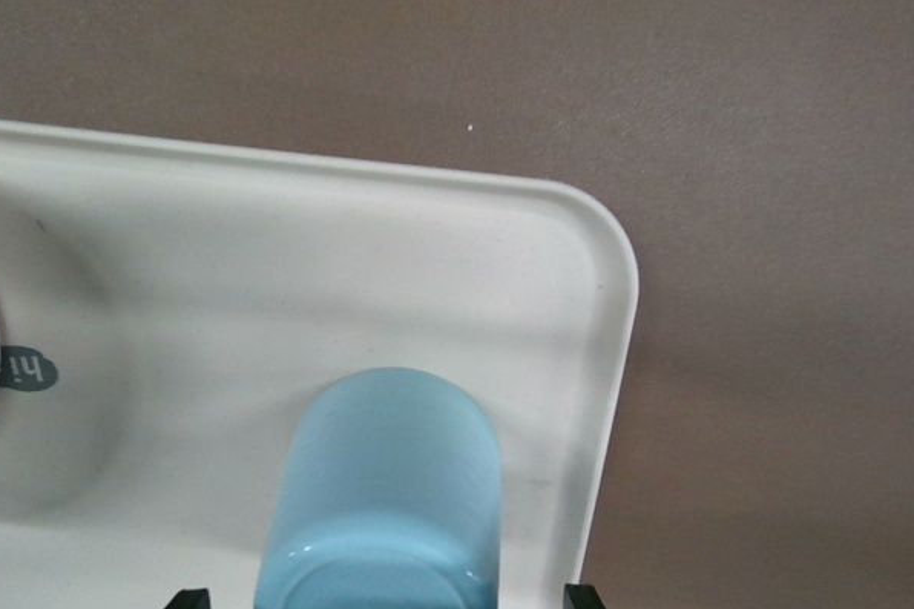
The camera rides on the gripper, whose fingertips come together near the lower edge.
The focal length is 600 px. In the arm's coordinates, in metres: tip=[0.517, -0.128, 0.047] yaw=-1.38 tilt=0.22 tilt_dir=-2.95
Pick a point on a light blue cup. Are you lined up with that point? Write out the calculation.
Light blue cup: pixel (378, 600)
Going straight down, the gripper lands at: (390, 598)
Error right in the image ≈ 0.001 m
Error up in the image ≈ 0.025 m
Image right, in the arm's axes = (cos(yaw), sin(yaw)) = (cos(-1.38), sin(-1.38)) = (0.190, -0.982)
Image up, in the arm's axes = (-sin(yaw), cos(yaw)) = (0.982, 0.190)
Move = error right × image right + error up × image up = 0.001 × (0.190, -0.982) + 0.025 × (0.982, 0.190) = (0.025, 0.004) m
Goal = tip + move = (0.517, -0.128) + (0.025, 0.004) = (0.542, -0.124) m
Distance to move = √(0.025² + 0.004²) = 0.025 m
Lined up (within 0.02 m)? 0.025 ≥ 0.02, so no
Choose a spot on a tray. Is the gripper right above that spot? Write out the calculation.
Tray: pixel (189, 289)
Going straight down, the gripper lands at: (390, 598)
Error right in the image ≈ -0.063 m
Error up in the image ≈ 0.078 m
Image right, in the arm's axes = (cos(yaw), sin(yaw)) = (cos(-1.38), sin(-1.38)) = (0.190, -0.982)
Image up, in the arm's axes = (-sin(yaw), cos(yaw)) = (0.982, 0.190)
Move = error right × image right + error up × image up = -0.063 × (0.190, -0.982) + 0.078 × (0.982, 0.190) = (0.065, 0.077) m
Goal = tip + move = (0.517, -0.128) + (0.065, 0.077) = (0.582, -0.051) m
Distance to move = √(0.065² + 0.077²) = 0.101 m
Lined up (within 0.02 m)? 0.101 ≥ 0.02, so no
